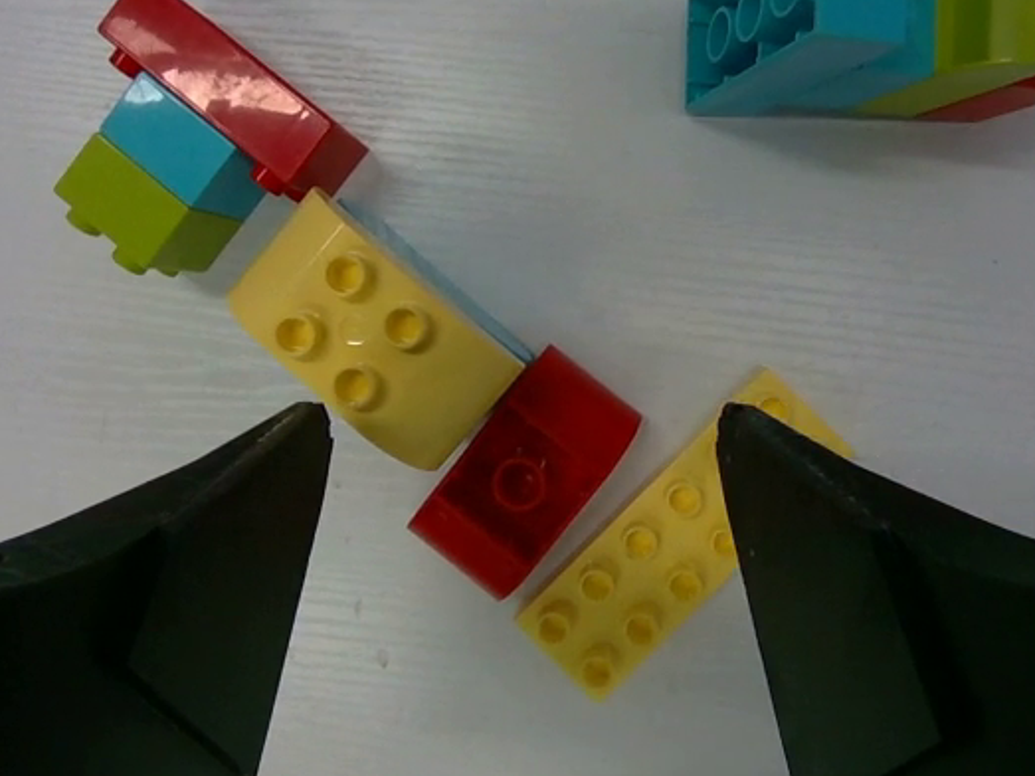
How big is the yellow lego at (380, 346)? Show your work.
True size ≈ 5.8 cm
Opposite edges: (266, 249), (474, 426)
Size in pixels = √((474 - 266)² + (426 - 249)²) = 273 px
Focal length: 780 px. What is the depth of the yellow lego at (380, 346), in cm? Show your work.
Distance from the camera = focal length · true size / size in pixels = 780 · 5.8 / 273 = 16.6 cm
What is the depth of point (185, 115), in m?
0.19
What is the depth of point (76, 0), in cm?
22.2
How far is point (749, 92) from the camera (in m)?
0.18
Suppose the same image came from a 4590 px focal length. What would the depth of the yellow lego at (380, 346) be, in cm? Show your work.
Distance from the camera = focal length · true size / size in pixels = 4590 · 5.8 / 273 = 97.5 cm
